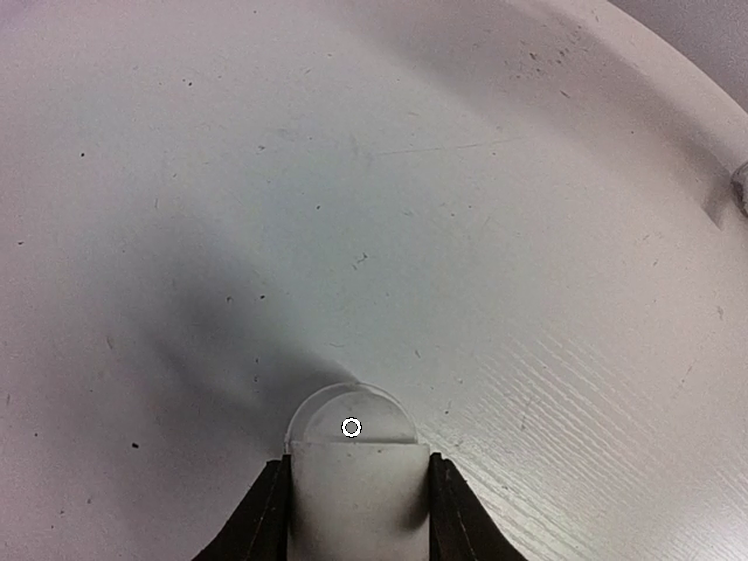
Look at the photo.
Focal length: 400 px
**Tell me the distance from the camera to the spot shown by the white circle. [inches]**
3.3 inches.

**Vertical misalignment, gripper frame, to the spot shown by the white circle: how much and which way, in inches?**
0.8 inches up.

